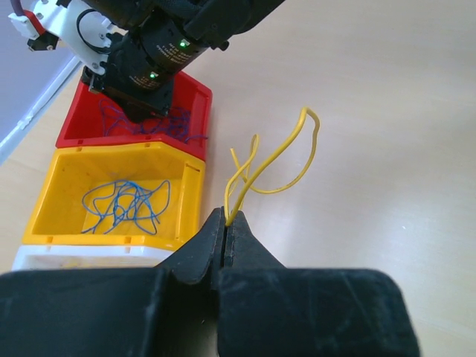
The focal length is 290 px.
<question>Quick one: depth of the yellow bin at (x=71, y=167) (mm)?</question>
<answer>363</answer>
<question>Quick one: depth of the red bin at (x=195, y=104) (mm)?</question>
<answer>400</answer>
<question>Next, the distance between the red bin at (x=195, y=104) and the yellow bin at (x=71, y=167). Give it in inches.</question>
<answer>7.0</answer>
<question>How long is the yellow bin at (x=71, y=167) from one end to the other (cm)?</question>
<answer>18.1</answer>
